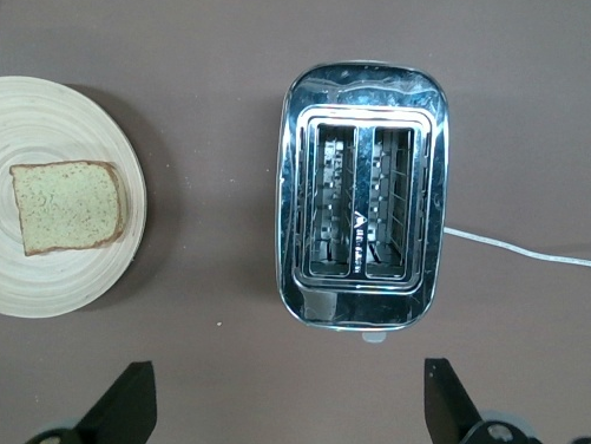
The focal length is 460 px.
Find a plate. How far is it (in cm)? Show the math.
Position in the image: (1, 122)
Opposite edges: (43, 80), (43, 317)
Span in the image = 317 − 80 = 237 px
Actual span ≈ 29.8 cm
Distance from the camera = focal length × actual span ÷ span in the image = 460 × 29.8 ÷ 237 = 57.8 cm
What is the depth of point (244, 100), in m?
0.585
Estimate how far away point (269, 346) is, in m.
0.623
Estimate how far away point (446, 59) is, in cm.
57.6
